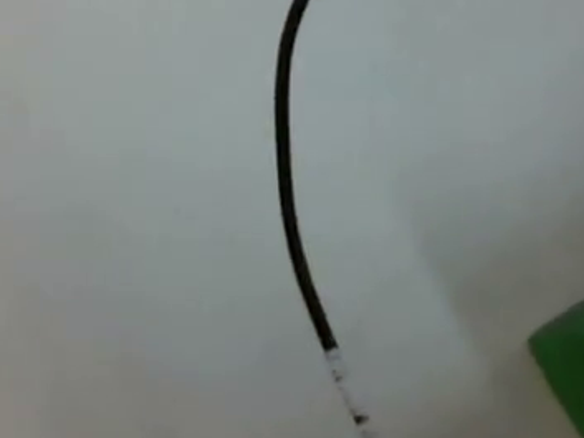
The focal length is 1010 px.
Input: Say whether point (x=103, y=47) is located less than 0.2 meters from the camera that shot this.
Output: Yes.
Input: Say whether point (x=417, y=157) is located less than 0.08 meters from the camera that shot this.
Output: No.
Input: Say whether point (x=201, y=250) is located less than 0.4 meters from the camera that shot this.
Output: Yes.
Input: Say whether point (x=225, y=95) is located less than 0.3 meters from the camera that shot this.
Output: Yes.
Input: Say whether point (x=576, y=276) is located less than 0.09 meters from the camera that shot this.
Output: No.
